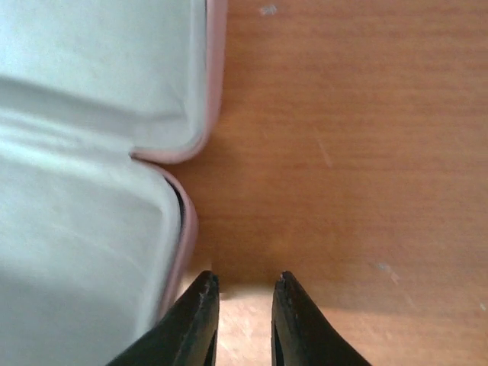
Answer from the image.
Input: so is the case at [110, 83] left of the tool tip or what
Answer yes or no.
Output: Yes
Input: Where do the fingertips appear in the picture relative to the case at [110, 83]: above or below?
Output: In the picture, the fingertips are below the case at [110, 83].
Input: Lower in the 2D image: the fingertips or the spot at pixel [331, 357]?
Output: In the 2D image, the spot at pixel [331, 357] appears lower than the fingertips.
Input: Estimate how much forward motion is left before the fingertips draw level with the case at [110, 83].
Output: Estimated 0.021 m.
